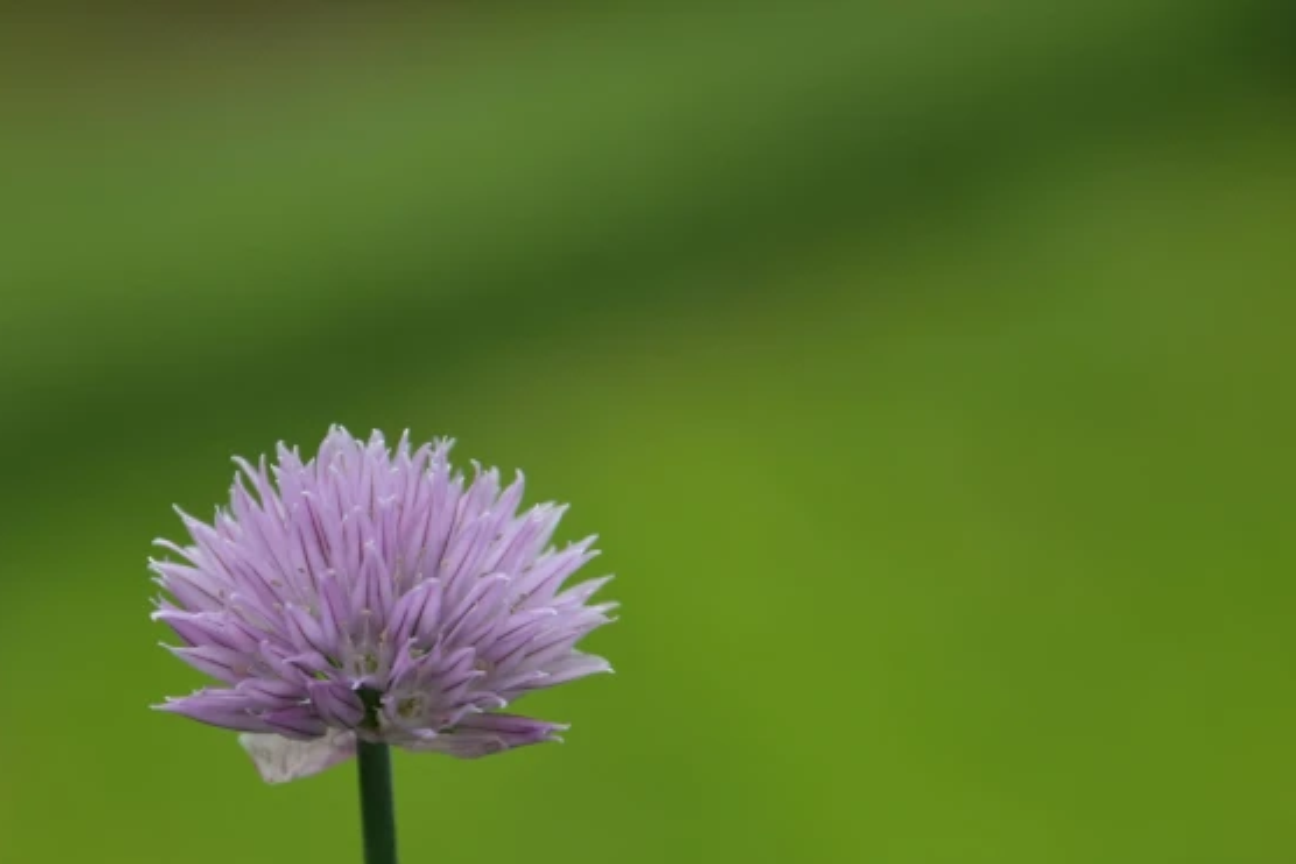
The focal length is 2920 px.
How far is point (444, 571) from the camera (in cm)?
22.9
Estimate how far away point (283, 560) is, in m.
0.228
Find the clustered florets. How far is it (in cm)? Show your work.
Pixel: (376, 604)
Edges: (162, 595), (609, 613)
Apparent size = √((609 - 162)² + (613 - 595)²) = 447 px
Physical size ≈ 3.5 cm
Depth = focal length · physical size / apparent size = 2920 · 3.5 / 447 = 22.9 cm
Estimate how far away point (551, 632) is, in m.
0.228
